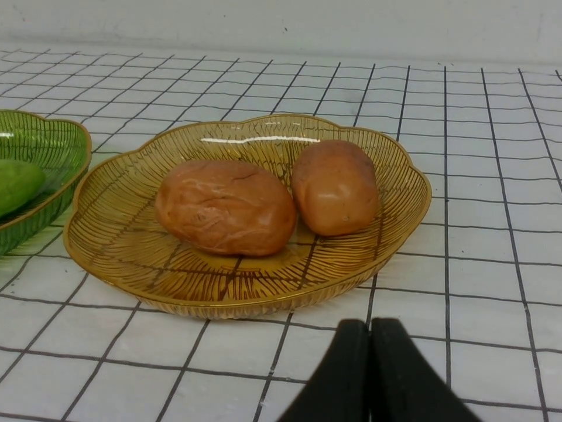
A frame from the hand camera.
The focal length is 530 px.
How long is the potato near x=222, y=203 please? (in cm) 9.2 centimeters
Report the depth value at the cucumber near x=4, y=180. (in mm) 395 millimeters
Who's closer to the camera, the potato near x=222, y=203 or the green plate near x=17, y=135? The potato
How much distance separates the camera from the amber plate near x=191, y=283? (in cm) 35.2 centimeters
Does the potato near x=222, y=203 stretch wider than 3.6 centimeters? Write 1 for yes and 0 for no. 1
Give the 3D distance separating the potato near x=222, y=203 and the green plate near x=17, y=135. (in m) 0.273 meters
